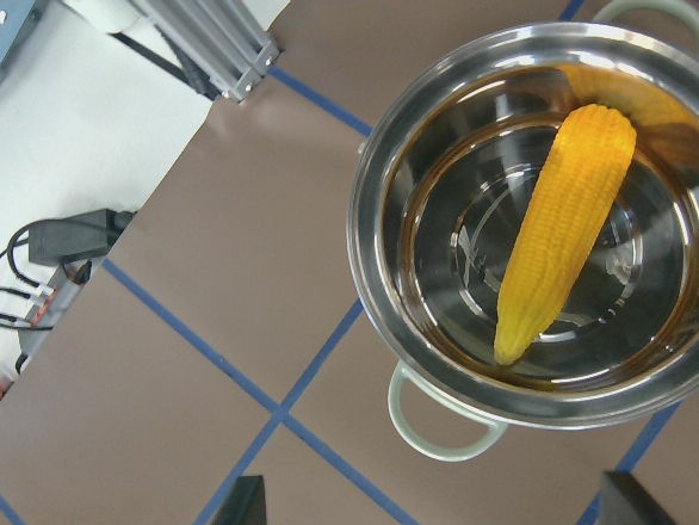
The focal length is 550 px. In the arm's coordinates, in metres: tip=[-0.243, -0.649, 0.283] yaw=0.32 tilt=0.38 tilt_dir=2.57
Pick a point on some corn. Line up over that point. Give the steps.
Corn: pixel (581, 175)
Where the gripper would land: (489, 425)
Error right in the image ≈ 0.072 m
Error up in the image ≈ 0.162 m
Image right, in the arm's axes = (cos(yaw), sin(yaw)) = (cos(0.32), sin(0.32)) = (0.949, 0.315)
Image up, in the arm's axes = (-sin(yaw), cos(yaw)) = (-0.315, 0.949)
Move = error right × image right + error up × image up = 0.072 × (0.949, 0.315) + 0.162 × (-0.315, 0.949) = (0.017, 0.176) m
New position = tip + move = (-0.243, -0.649) + (0.017, 0.176) = (-0.226, -0.473) m
Length of the move = √(0.017² + 0.176²) = 0.177 m
Lined up to begin with (within 0.02 m)? 0.177 ≥ 0.02, so no
